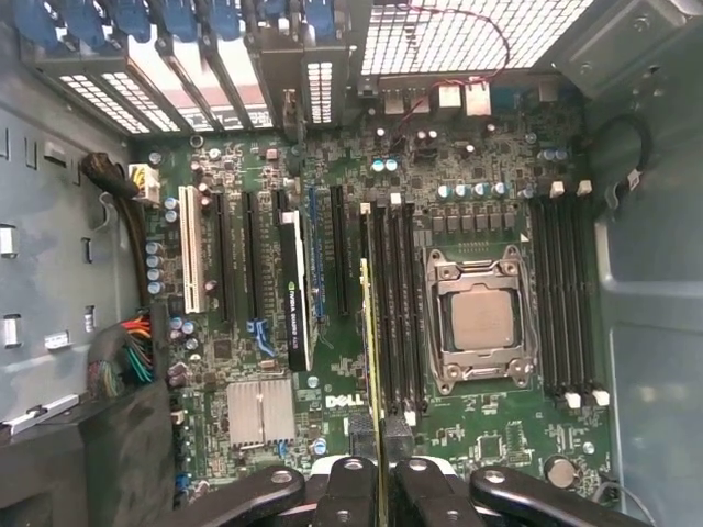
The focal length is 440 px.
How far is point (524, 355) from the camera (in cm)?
30.8
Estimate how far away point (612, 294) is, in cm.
30.5
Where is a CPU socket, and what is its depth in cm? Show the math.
Location: (477, 306)
Edge pixels: (474, 261), (485, 379)
Span in pixels = √((485 - 474)² + (379 - 261)²) = 119 px
Actual span ≈ 8.4 cm
Depth = focal length · actual span / span in pixels = 440 · 8.4 / 119 = 31.1 cm
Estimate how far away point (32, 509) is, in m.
0.170
